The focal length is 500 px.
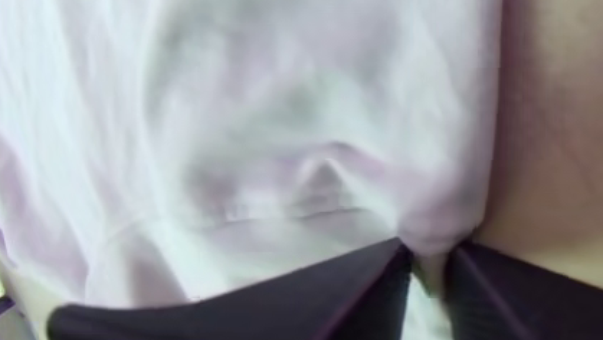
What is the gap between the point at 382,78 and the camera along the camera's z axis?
0.315 feet

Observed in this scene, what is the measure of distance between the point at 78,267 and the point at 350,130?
0.684 feet

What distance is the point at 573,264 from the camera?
94mm

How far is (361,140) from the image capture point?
10.4 centimetres

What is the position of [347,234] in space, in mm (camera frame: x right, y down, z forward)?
(11, 15, 119)

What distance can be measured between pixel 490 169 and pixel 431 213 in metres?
0.015

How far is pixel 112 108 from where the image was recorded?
0.168 metres

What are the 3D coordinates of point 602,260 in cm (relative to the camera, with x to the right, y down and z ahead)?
(6.2, 2.1, 8.9)

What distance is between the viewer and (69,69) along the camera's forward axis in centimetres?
17.8

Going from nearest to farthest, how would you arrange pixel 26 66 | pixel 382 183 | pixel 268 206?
pixel 382 183, pixel 268 206, pixel 26 66

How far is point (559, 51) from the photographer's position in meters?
0.079

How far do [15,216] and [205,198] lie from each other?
21.5 cm

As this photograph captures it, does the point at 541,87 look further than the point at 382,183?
No

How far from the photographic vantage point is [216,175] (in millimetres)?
136

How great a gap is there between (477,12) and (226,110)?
0.067 metres

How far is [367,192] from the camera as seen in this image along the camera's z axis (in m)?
0.107

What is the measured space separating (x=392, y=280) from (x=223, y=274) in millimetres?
80

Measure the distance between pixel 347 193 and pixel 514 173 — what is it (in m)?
0.038

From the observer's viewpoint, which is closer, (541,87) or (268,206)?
(541,87)

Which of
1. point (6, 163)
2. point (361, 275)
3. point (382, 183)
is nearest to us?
point (361, 275)

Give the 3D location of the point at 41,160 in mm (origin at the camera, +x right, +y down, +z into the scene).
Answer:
(-141, -1, 238)

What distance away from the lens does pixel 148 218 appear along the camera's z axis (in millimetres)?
182

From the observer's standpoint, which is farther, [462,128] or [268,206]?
[268,206]
